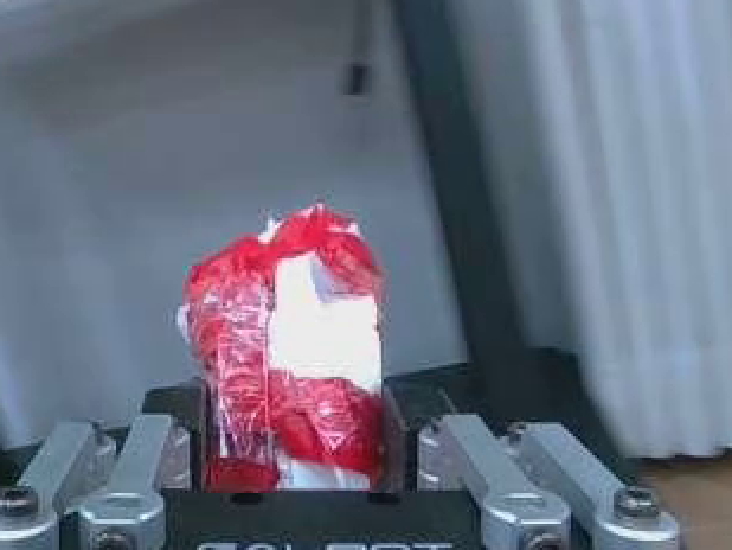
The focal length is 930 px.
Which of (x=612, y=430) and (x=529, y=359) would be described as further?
(x=612, y=430)

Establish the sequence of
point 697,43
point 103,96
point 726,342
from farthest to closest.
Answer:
point 103,96
point 726,342
point 697,43

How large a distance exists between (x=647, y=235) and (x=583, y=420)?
6.69 inches

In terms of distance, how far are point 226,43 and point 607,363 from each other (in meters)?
0.476

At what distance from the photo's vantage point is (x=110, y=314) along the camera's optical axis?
102.2 cm

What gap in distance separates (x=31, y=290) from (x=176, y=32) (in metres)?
0.337

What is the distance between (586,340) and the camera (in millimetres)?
873

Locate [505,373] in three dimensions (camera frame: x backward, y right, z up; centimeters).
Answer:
(-71.2, 10.0, -7.1)

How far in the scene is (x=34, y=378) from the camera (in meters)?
1.049

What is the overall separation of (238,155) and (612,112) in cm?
37.7

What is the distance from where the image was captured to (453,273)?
27.61 inches

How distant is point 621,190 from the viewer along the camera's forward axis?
818mm

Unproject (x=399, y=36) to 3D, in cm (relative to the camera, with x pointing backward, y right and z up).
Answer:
(-67.7, 2.3, 17.5)

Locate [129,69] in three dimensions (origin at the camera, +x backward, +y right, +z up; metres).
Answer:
(-0.930, -0.246, 0.213)

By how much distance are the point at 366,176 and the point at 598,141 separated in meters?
0.254

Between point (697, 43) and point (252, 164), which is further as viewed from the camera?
point (252, 164)

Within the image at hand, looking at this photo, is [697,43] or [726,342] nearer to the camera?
[697,43]

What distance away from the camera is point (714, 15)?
30.50 inches

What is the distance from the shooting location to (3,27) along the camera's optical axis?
0.914 m

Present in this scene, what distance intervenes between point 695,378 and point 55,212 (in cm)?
65.4

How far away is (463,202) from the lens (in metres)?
0.692

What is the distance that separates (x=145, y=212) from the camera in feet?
3.224

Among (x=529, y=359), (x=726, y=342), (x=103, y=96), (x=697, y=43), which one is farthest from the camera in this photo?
(x=103, y=96)
